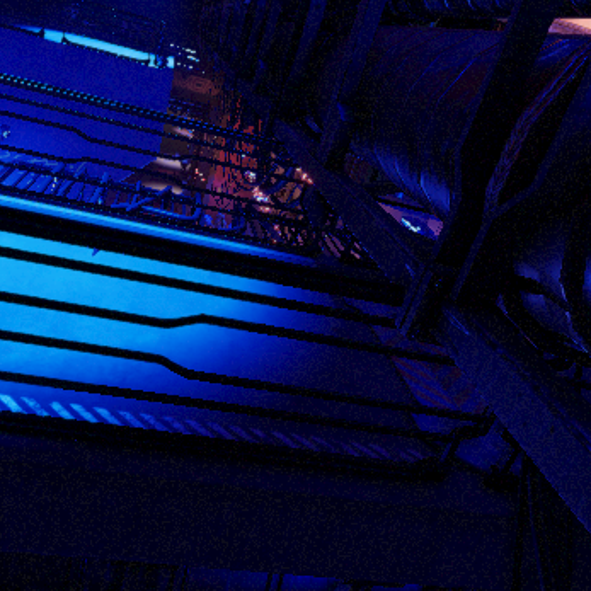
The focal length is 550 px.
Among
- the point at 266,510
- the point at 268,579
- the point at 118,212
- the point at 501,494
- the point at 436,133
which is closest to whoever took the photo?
the point at 266,510

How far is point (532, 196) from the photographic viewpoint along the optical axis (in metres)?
2.18

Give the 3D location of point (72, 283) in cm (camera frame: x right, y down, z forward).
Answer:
(-205, -11, 479)

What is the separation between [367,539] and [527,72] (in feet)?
8.95

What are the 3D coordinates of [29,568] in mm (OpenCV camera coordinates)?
(-1806, 1838, 3567)

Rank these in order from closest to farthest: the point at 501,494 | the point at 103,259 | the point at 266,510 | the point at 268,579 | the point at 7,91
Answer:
the point at 266,510
the point at 501,494
the point at 268,579
the point at 103,259
the point at 7,91

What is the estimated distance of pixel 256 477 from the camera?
3184 mm

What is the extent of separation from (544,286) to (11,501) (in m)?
2.87

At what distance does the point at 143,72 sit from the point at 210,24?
12227 millimetres

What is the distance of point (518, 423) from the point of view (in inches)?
78.8

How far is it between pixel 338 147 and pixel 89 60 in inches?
544

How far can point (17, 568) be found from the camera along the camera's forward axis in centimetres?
355

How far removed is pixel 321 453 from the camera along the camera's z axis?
11.2 ft

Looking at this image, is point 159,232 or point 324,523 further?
point 159,232

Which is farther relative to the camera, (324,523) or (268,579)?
(268,579)

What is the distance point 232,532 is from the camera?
3.22 metres

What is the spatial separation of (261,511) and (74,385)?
1.29m

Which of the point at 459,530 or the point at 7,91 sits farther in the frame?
the point at 7,91

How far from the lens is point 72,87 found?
51.3 ft

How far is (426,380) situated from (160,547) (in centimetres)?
286

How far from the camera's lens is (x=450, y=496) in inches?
142

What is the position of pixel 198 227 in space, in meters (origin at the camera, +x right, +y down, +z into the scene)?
(-1.19, -0.82, 6.41)

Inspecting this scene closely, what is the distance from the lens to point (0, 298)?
255 centimetres
